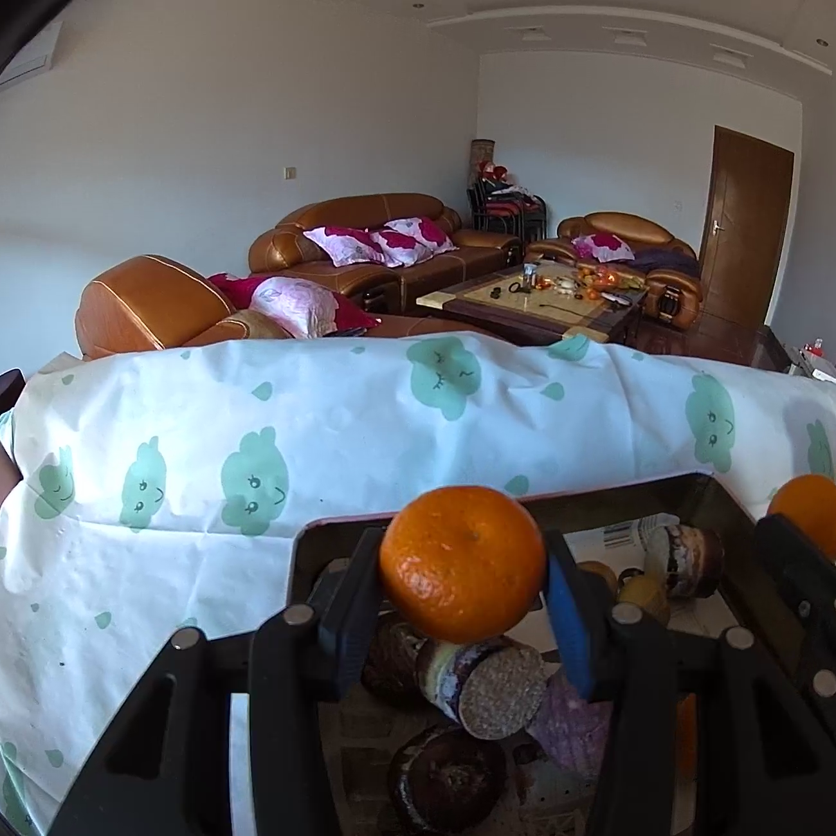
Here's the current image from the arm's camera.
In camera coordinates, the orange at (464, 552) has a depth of 93 millimeters.
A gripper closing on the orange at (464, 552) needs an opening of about 43 millimeters.
